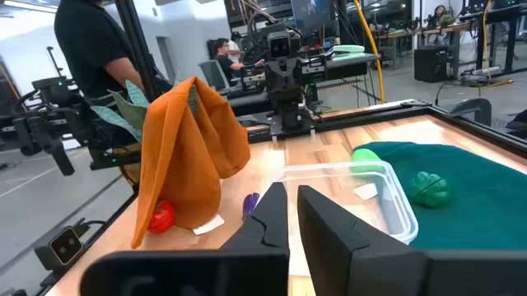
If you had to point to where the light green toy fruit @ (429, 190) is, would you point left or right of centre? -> Right.
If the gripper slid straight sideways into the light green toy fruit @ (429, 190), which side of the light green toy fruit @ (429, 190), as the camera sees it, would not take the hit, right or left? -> Right.
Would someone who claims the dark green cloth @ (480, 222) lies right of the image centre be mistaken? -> No.
